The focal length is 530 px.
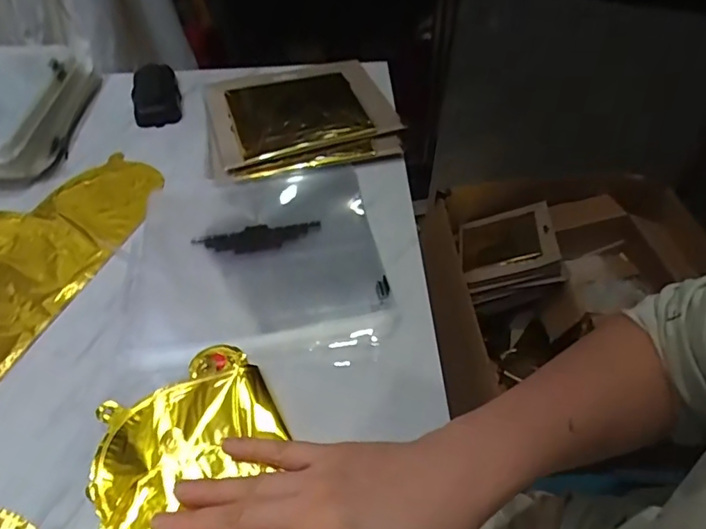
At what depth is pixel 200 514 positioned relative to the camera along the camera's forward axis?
0.307 metres

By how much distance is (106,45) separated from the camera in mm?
805

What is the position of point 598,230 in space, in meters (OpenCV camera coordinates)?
(0.450, -0.062, 0.967)

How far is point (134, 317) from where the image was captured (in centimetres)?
41.8

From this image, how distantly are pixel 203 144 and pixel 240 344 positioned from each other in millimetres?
260

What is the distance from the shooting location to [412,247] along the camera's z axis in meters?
0.461

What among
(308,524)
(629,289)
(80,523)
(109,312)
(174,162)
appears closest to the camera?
(308,524)

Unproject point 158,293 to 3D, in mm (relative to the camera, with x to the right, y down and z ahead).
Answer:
(-159, 24, 433)

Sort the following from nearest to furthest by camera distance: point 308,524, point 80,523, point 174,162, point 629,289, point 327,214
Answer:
1. point 308,524
2. point 80,523
3. point 327,214
4. point 174,162
5. point 629,289

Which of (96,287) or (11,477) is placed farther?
(96,287)

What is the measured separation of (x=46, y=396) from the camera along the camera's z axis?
375mm

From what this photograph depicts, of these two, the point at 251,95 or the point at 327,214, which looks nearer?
the point at 327,214

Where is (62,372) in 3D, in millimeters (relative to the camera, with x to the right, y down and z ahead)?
(-213, 79, 387)

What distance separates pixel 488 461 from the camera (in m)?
0.293

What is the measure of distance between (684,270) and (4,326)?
1.035 metres

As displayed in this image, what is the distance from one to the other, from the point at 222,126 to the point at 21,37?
0.429m

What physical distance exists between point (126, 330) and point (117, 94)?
0.371 meters

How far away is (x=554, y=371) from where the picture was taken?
34.8cm

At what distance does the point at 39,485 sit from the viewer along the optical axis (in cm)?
33.4

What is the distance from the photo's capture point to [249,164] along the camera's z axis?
1.724 ft

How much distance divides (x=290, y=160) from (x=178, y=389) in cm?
25.1

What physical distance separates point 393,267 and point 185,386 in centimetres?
18.9

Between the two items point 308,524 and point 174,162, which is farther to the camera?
point 174,162
